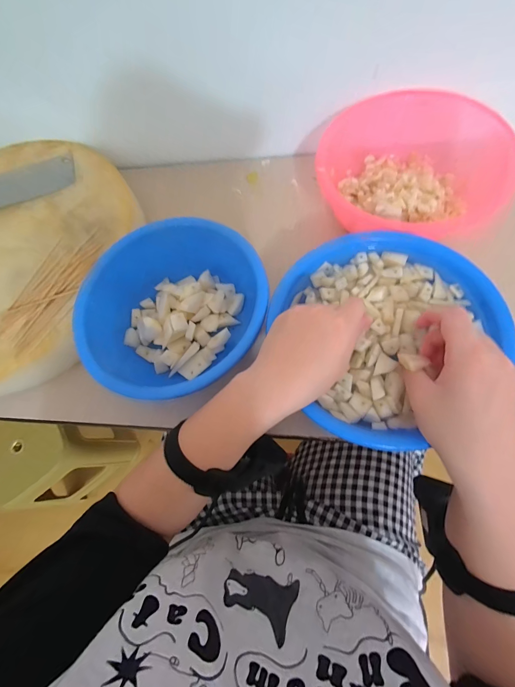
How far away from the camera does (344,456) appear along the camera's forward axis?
1.589 ft

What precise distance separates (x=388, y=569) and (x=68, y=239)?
64.0 cm

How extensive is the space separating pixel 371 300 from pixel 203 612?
1.020 feet

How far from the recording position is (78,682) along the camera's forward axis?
15.6 centimetres

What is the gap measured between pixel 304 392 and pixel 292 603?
7.87 inches

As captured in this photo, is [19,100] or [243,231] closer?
[243,231]

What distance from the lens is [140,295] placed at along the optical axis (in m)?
0.402

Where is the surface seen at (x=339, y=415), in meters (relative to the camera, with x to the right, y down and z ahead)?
(0.078, 0.069, 0.276)

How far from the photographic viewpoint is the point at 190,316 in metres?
0.370

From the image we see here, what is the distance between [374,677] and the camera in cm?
20.0

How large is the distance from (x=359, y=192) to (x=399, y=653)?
481 mm

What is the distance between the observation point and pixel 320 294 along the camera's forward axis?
0.323 meters

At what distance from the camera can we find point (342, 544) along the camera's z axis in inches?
15.55

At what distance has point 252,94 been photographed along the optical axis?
2.343ft

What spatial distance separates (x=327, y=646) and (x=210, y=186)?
567 millimetres

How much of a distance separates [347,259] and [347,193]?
15.1 centimetres

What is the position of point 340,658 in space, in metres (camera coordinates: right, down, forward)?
(0.063, 0.239, 0.217)

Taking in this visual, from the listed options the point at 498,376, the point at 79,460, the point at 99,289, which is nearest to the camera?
the point at 498,376

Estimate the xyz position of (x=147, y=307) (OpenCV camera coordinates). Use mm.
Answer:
(-157, -51, 408)

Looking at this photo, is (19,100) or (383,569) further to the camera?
(19,100)

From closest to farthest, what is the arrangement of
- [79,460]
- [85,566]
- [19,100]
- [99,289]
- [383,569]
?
[85,566], [99,289], [383,569], [79,460], [19,100]

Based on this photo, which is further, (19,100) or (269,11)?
(19,100)

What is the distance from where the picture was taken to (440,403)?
0.217 m
